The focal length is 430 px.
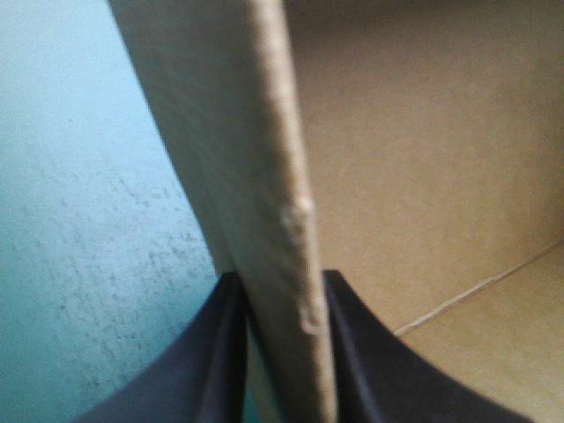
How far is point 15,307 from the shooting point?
30.5cm

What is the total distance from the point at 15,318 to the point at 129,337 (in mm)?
76

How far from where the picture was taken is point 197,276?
35.3 centimetres

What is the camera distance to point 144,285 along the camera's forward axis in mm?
337

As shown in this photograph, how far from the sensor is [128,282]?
1.099ft

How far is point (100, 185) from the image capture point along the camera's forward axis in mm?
363

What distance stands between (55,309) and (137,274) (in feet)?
0.194

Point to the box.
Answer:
(441, 158)

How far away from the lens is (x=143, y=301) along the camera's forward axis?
33.1 cm

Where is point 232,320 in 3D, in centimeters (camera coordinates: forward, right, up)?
(9.2, -1.0, -2.8)

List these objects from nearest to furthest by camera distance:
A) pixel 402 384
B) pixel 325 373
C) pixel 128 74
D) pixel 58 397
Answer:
1. pixel 402 384
2. pixel 325 373
3. pixel 58 397
4. pixel 128 74

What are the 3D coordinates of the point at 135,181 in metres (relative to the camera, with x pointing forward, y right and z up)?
(0.374, -0.122, 0.007)

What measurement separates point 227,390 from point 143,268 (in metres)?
0.283

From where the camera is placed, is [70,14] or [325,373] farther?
[70,14]

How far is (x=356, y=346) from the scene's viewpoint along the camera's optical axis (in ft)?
0.261

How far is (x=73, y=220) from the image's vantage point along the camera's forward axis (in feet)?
1.128

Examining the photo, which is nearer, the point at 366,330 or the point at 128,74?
the point at 366,330
